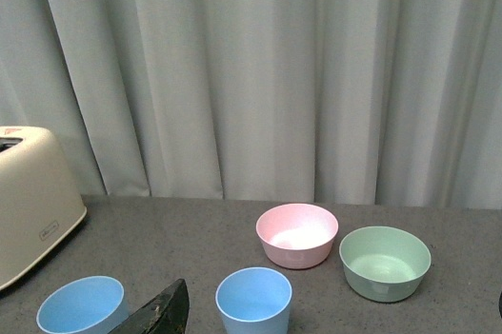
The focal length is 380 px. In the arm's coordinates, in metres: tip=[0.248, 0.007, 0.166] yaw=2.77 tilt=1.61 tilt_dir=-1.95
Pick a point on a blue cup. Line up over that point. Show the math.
Blue cup: pixel (81, 312)
Where the gripper would land: below the picture
Error right in the picture ≈ -0.249 m
Error up in the picture ≈ 0.217 m
Picture right, in the arm's axes = (cos(yaw), sin(yaw)) = (cos(2.77), sin(2.77)) = (-0.932, 0.363)
Picture up, in the arm's axes = (-sin(yaw), cos(yaw)) = (-0.363, -0.932)
Move = error right × picture right + error up × picture up = -0.249 × (-0.932, 0.363) + 0.217 × (-0.363, -0.932) = (0.153, -0.293) m
New position = tip + move = (0.248, 0.007) + (0.153, -0.293) = (0.401, -0.286) m
Distance to move = √(0.153² + (-0.293)²) = 0.331 m
Already lined up (within 0.02 m)? 0.331 ≥ 0.02, so no
